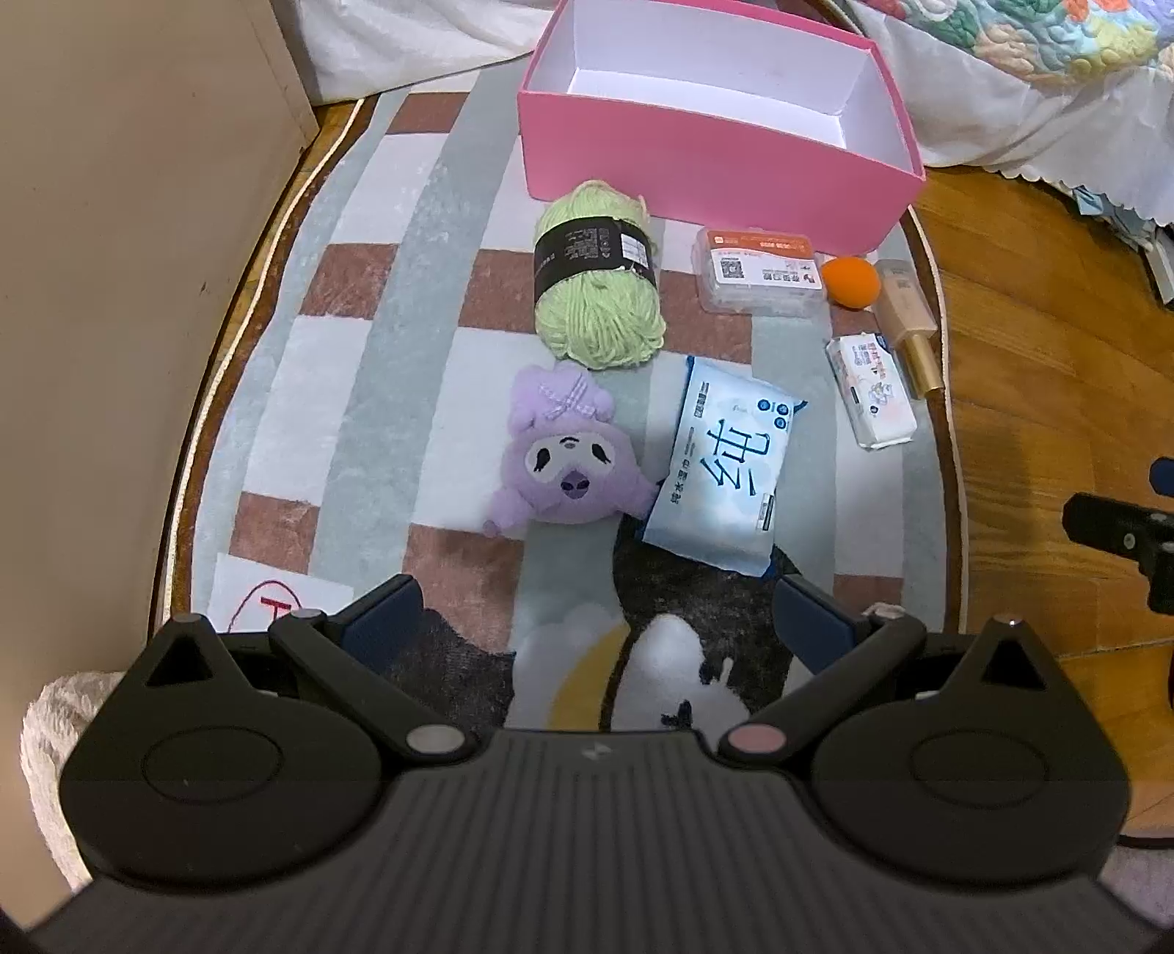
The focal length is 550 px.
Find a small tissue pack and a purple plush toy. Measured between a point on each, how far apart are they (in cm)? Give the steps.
Small tissue pack: pixel (715, 501), depth ~ 30.9 cm
Purple plush toy: pixel (569, 465), depth ~ 29.4 cm
Difference in the image plane ~ 8.6 cm
Depth difference = 30.9 - 29.4 = 1.5 cm
Straight-line distance = sqrt(difference in the image plane**2 + depth difference**2) = sqrt(8.6**2 + 1.5**2) = 8.7 cm
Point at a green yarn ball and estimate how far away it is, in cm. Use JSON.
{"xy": [601, 319], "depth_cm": 29.9}
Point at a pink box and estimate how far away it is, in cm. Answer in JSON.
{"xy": [723, 147], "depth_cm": 31.1}
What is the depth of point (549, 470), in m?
0.293
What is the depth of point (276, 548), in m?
0.307
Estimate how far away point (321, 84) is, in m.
0.409
